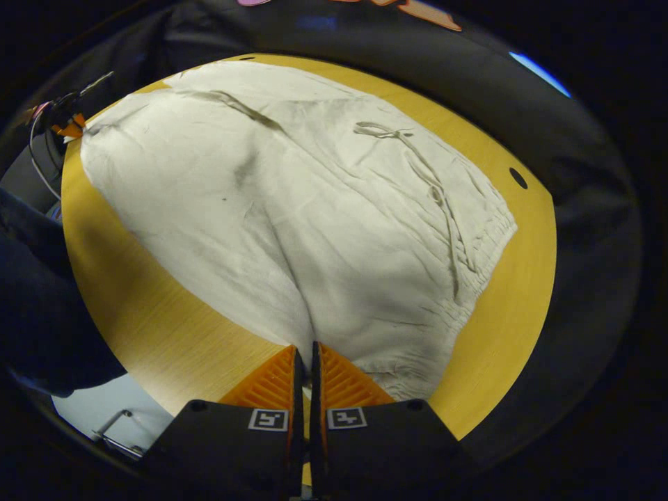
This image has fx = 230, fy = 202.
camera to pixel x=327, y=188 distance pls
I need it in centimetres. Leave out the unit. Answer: 20.6
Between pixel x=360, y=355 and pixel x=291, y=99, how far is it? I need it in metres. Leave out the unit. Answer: 0.384
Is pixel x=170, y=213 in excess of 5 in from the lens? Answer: Yes.
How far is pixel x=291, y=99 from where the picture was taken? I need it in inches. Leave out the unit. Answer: 10.6
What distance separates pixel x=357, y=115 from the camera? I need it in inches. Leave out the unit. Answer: 11.8
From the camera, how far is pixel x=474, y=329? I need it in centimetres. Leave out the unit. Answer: 19.5
